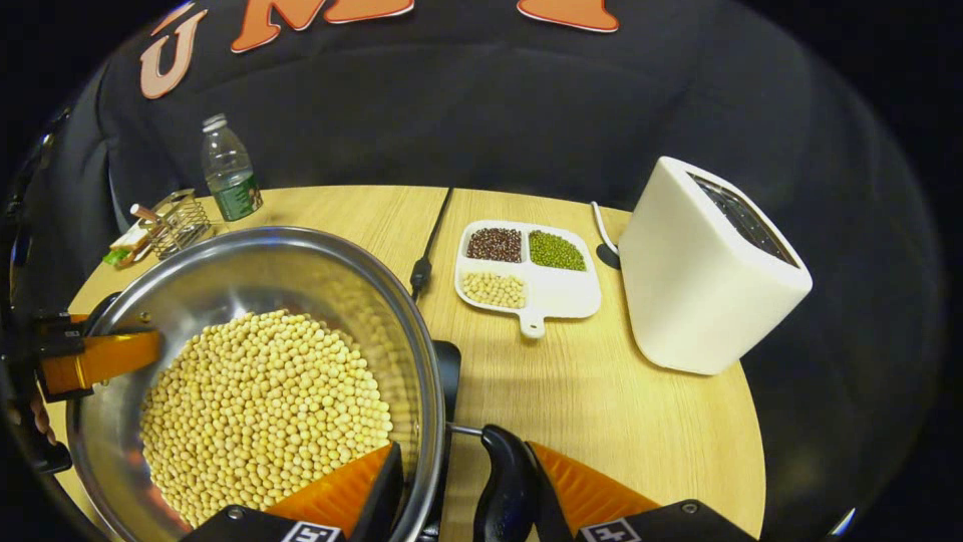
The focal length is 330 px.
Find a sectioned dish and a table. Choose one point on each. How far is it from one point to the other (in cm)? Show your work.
Sectioned dish: pixel (529, 270), depth ~ 34.2 cm
Table: pixel (617, 426), depth ~ 23.4 cm
Gap in the image plane ~ 16.8 cm
Depth gap = 34.2 - 23.4 = 10.8 cm
Total distance = sqrt(gap in the image plane**2 + depth gap**2) = sqrt(16.8**2 + 10.8**2) = 20.0 cm
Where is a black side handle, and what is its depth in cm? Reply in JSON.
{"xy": [497, 506], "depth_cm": 9.7}
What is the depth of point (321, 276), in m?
0.19
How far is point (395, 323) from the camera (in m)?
0.15
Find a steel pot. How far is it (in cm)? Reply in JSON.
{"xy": [256, 275], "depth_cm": 19.8}
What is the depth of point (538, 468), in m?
0.12
